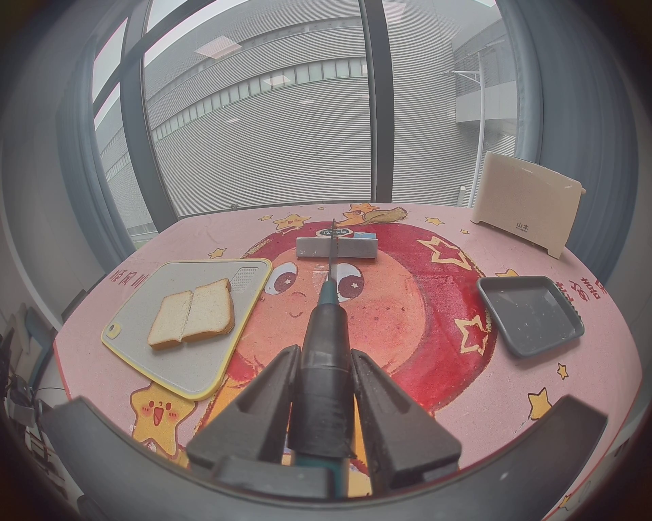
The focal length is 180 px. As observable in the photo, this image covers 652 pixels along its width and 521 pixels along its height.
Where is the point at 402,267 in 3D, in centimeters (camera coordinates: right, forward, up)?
(10.3, 22.4, -0.8)

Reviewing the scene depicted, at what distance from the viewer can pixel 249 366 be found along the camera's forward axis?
13.2cm

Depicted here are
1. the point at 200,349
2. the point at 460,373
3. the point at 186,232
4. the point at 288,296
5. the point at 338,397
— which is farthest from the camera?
the point at 186,232

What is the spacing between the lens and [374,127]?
0.601 metres

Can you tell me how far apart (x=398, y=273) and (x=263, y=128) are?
3.021 ft

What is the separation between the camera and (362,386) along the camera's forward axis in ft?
0.197

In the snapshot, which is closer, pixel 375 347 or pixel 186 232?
pixel 375 347

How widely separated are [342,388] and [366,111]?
0.908 meters

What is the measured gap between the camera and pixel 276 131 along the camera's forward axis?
2.351 feet

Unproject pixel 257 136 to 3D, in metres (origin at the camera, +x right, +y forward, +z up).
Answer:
(-0.340, 0.737, 0.626)

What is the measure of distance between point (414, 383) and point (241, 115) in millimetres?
1110

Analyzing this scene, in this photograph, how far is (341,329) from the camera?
80mm

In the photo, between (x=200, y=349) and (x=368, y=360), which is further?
(x=200, y=349)

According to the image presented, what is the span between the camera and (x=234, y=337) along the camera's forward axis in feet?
0.499

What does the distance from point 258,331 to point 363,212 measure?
1.082ft

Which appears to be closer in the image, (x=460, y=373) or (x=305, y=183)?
(x=460, y=373)

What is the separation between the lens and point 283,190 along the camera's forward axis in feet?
2.956

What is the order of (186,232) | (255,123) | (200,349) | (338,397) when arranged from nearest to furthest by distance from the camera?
(338,397) → (200,349) → (186,232) → (255,123)

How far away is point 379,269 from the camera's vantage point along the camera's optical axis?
225mm

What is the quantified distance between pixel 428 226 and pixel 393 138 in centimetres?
44.8

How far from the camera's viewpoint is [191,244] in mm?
350

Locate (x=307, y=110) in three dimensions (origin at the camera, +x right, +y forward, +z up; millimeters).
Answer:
(-81, 643, 680)

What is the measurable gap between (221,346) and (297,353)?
0.113 m
